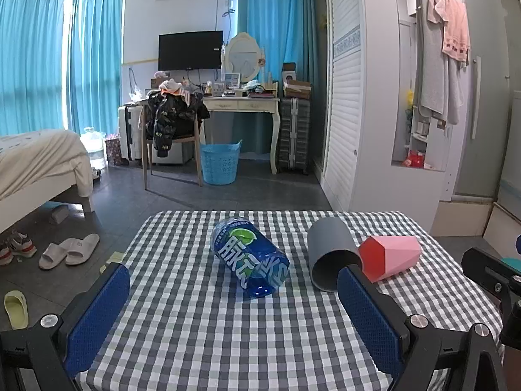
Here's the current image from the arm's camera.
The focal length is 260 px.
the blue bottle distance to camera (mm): 296
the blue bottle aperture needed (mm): 61
